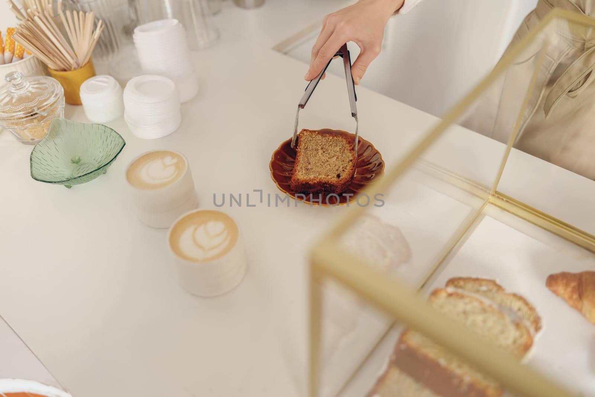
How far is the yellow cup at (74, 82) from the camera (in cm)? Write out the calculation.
Opposite edges: (49, 74), (93, 65)
Real size ≈ 9.9 cm
Size in pixels = √((93 − 49)² + (74 − 65)²) = 45 px
Focal length ≈ 430 px
Distance = focal length × real size / size in pixels = 430 × 9.9 / 45 = 94.6 cm
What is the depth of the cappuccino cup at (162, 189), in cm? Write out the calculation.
Opposite edges: (145, 152), (170, 226)
Real size ≈ 12.5 cm
Size in pixels = √((170 − 145)² + (226 − 152)²) = 78 px
Distance = focal length × real size / size in pixels = 430 × 12.5 / 78 = 68.9 cm
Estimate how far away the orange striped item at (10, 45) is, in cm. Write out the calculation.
Opposite edges: (11, 27), (7, 63)
Real size ≈ 7.6 cm
Size in pixels = √((11 − 7)² + (63 − 27)²) = 36 px
Distance = focal length × real size / size in pixels = 430 × 7.6 / 36 = 90.8 cm
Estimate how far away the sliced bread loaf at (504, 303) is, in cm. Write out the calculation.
Opposite edges: (450, 278), (541, 328)
Real size ≈ 12.2 cm
Size in pixels = √((541 − 450)² + (328 − 278)²) = 104 px
Distance = focal length × real size / size in pixels = 430 × 12.2 / 104 = 50.4 cm
